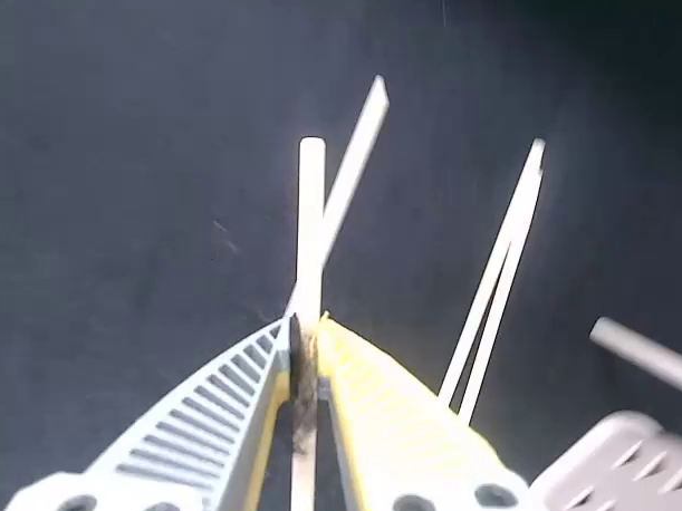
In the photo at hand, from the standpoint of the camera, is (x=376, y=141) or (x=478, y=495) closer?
(x=478, y=495)

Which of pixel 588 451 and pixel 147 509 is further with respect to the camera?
pixel 588 451

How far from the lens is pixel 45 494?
0.070 meters

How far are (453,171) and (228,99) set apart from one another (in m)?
0.112

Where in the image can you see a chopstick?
(311, 203)

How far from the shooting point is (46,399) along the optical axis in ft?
0.762

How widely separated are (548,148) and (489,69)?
0.046 meters

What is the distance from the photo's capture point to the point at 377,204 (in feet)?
0.784

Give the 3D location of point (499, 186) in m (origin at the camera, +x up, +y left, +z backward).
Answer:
(0.032, -0.074, -0.240)

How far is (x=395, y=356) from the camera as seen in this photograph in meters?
0.235

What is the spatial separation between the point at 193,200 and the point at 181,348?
70 mm

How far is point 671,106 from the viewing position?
9.54 inches

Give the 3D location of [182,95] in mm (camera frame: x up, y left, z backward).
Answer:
(77, 76, -240)

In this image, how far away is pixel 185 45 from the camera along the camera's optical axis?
0.790 feet

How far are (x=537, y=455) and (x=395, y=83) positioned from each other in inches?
7.21

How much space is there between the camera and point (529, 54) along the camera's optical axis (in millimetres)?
242

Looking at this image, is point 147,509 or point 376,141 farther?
point 376,141

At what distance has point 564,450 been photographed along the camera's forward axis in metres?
0.234
